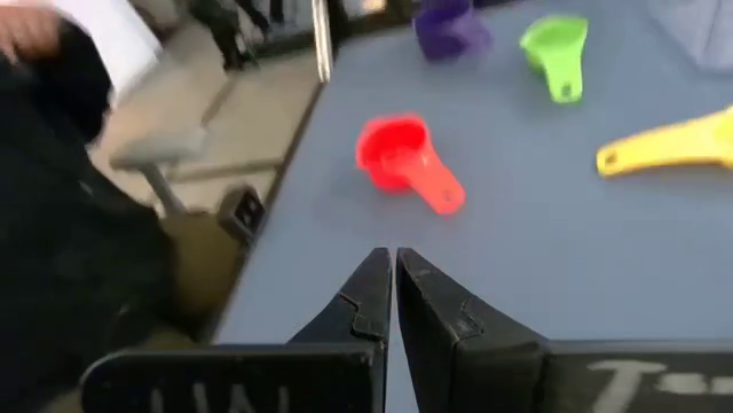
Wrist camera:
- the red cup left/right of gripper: Right
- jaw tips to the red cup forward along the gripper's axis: 25.8 centimeters
